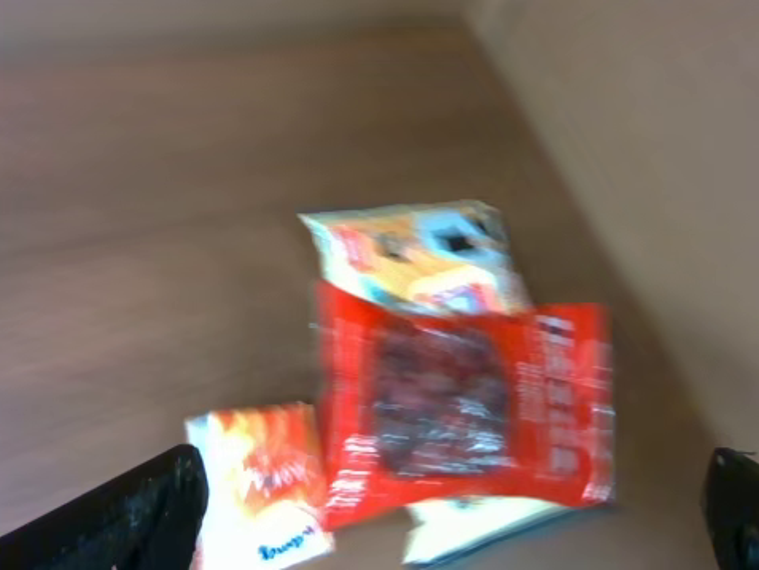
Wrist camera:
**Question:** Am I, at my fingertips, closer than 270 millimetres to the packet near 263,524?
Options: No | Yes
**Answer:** Yes

